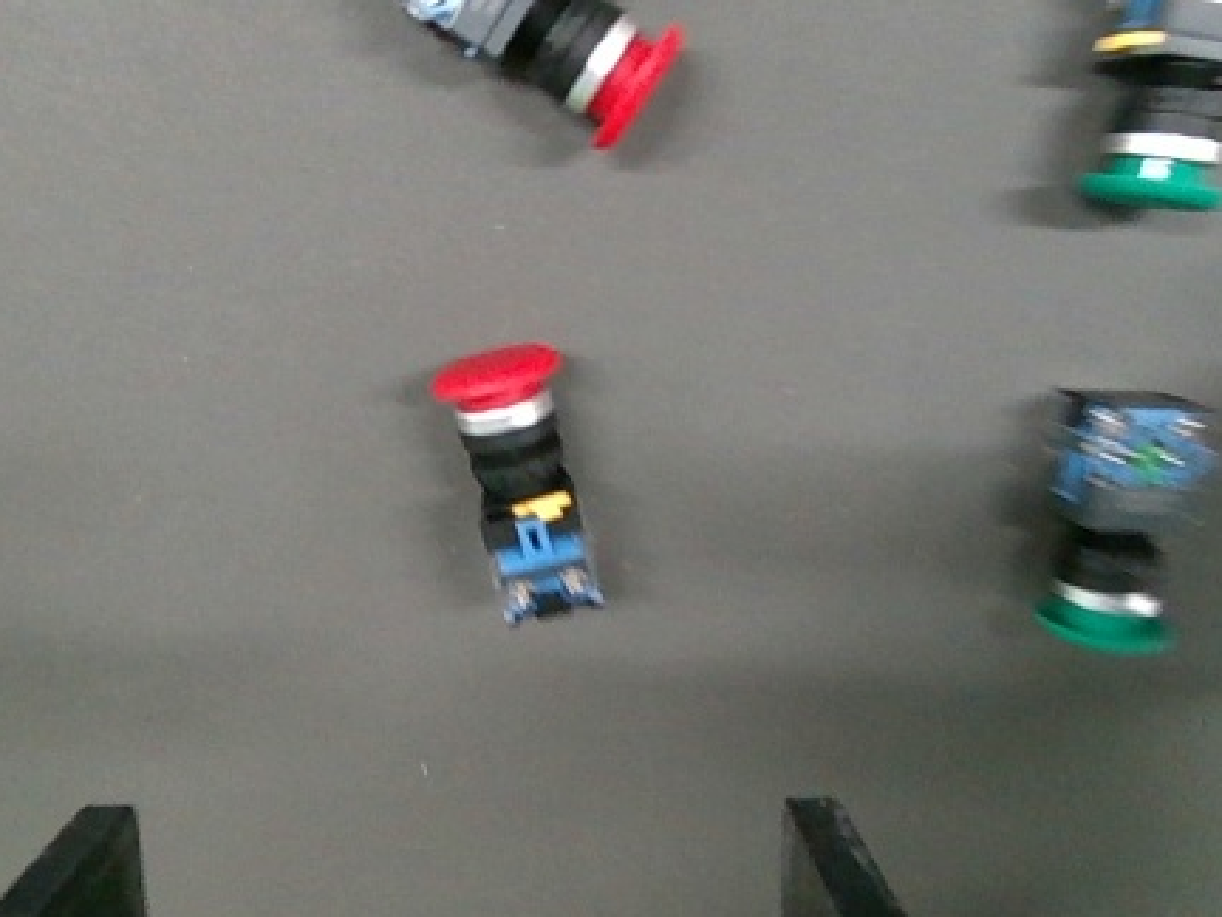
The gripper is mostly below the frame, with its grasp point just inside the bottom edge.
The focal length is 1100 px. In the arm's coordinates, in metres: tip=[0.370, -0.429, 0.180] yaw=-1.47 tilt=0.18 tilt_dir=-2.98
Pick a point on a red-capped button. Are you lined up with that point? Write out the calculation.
Red-capped button: pixel (519, 479)
Where the gripper would land: (491, 526)
Error right in the image ≈ 0.008 m
Error up in the image ≈ 0.014 m
Image right, in the arm's axes = (cos(yaw), sin(yaw)) = (cos(-1.47), sin(-1.47)) = (0.101, -0.995)
Image up, in the arm's axes = (-sin(yaw), cos(yaw)) = (0.995, 0.101)
Move = error right × image right + error up × image up = 0.008 × (0.101, -0.995) + 0.014 × (0.995, 0.101) = (0.015, -0.007) m
New position = tip + move = (0.370, -0.429) + (0.015, -0.007) = (0.385, -0.436) m
Distance to move = √(0.015² + (-0.007)²) = 0.017 m
Lined up (within 0.02 m)? 0.017 < 0.02, so yes
